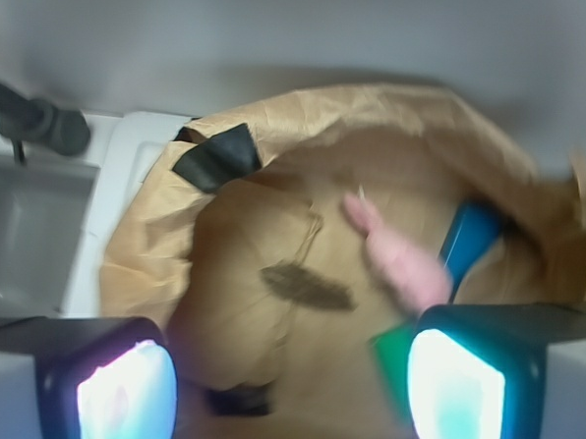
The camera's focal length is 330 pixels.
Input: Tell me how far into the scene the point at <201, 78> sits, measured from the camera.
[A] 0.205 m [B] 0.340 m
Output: A
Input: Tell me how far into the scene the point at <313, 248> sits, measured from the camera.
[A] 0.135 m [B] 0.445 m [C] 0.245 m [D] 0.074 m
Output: C
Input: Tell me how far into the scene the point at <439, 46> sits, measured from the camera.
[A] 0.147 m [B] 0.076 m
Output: A
